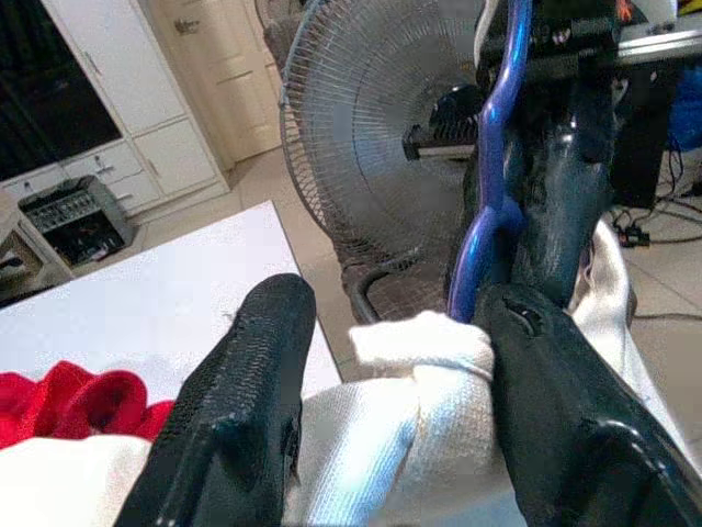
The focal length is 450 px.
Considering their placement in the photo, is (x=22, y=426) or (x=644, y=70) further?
(x=22, y=426)

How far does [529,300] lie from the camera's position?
0.283 ft

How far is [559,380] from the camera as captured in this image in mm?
65

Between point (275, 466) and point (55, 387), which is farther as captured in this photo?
point (55, 387)

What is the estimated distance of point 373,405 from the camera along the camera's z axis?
80 mm

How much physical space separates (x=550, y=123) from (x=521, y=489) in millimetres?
92

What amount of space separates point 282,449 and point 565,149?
0.10m

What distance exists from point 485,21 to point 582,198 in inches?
3.24

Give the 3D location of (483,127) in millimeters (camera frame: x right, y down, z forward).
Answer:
(27, -29, 94)

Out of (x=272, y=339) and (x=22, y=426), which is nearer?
(x=272, y=339)

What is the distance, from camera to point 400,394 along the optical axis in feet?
0.26

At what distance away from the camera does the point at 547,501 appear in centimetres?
6.7

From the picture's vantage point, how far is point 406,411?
0.08m

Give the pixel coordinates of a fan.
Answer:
(373, 132)

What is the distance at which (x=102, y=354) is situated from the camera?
46.6 cm

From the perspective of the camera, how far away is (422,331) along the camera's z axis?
0.283 ft

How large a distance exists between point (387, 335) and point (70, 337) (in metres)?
0.54

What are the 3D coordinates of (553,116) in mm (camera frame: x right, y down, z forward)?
(54, -40, 120)
